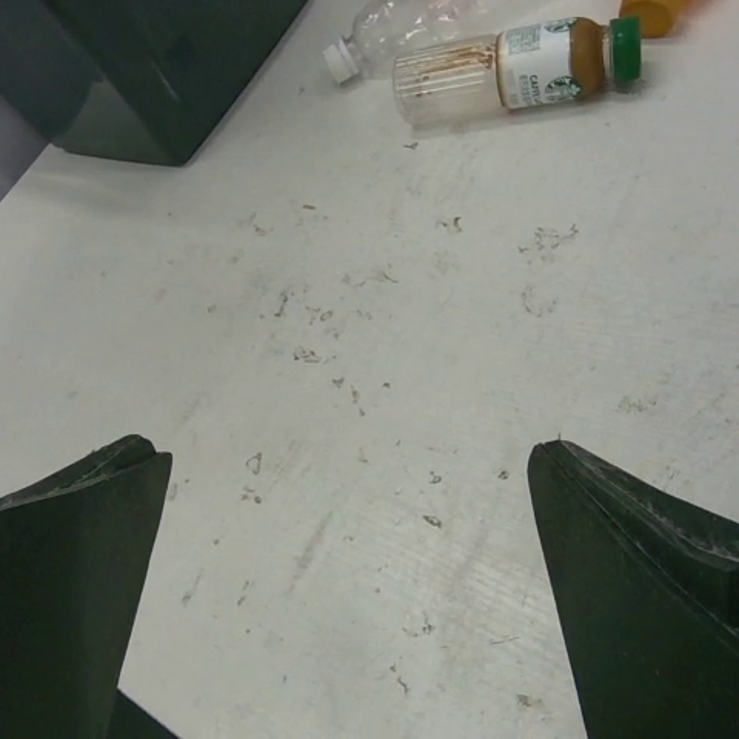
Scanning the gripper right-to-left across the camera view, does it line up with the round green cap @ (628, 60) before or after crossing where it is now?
before

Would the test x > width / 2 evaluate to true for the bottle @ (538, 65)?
yes

